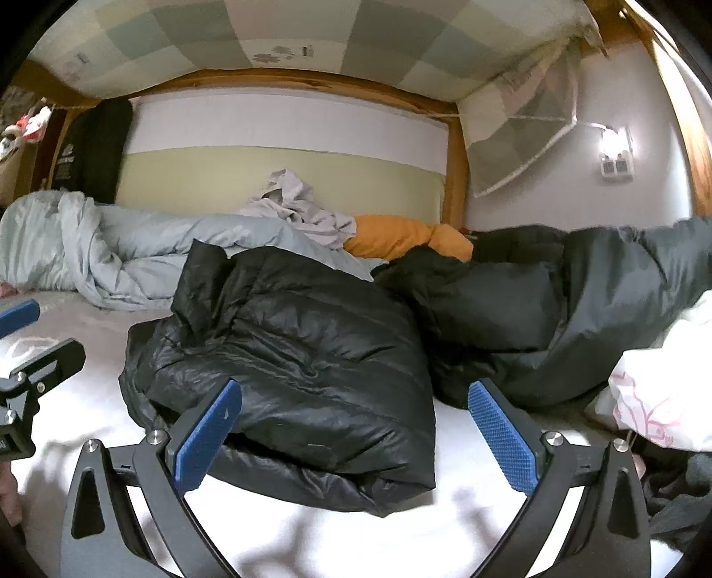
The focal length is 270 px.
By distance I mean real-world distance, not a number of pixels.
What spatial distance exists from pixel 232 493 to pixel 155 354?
120mm

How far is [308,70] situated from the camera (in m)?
0.794

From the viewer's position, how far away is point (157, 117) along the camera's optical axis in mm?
761

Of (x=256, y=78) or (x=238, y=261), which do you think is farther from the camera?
(x=256, y=78)

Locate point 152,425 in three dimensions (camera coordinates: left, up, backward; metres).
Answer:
(0.169, -0.104, -0.165)

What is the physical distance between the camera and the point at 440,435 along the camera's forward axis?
0.816 feet

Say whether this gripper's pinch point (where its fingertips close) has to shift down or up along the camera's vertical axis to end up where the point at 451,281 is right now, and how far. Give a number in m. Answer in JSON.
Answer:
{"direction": "up", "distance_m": 0.056}

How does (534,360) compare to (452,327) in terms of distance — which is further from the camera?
(452,327)

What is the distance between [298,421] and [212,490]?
104 millimetres

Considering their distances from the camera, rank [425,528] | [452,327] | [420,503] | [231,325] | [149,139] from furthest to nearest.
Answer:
[149,139], [452,327], [231,325], [420,503], [425,528]

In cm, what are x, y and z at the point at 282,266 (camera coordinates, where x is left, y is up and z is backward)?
(6.5, 3.0, -23.8)

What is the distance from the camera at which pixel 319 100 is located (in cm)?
91.1

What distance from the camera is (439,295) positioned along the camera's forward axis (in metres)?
0.271

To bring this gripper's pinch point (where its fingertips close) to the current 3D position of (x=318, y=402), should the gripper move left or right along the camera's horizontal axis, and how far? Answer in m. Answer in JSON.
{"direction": "left", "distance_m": 0.022}

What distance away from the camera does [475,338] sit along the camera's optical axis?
25.2 cm

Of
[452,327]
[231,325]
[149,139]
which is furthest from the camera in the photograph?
[149,139]

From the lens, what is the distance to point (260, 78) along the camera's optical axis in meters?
0.792

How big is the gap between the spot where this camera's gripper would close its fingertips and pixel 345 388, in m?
0.041

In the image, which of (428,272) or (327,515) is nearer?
(327,515)

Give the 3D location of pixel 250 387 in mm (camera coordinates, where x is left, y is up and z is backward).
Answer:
(65, -55, -156)

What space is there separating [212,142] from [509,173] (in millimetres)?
1101

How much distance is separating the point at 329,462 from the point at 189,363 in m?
0.117

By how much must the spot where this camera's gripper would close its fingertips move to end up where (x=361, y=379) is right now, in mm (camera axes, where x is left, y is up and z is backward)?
(-3, -15, -45)

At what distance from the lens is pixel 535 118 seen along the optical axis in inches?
20.55

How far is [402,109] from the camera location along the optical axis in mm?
972

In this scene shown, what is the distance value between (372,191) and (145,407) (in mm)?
1045

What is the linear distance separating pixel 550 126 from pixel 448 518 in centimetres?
85.1
